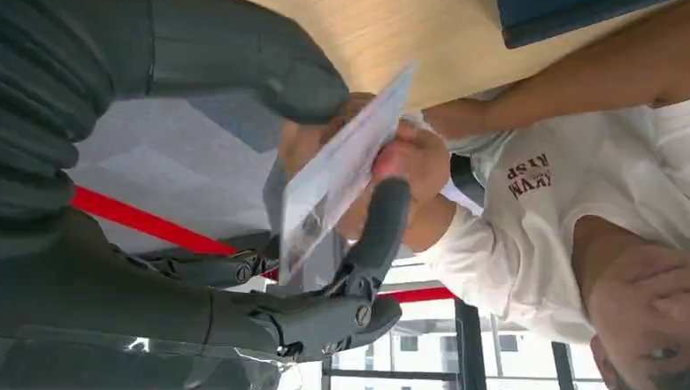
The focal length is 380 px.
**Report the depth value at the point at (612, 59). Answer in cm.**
around 47.3 cm

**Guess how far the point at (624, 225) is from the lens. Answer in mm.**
around 566 mm

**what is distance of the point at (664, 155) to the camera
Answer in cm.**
around 51.0 cm

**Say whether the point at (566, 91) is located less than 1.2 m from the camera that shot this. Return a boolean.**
true

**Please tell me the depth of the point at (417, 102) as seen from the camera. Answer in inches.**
around 24.6 in

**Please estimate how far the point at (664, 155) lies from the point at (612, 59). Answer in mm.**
around 151 mm

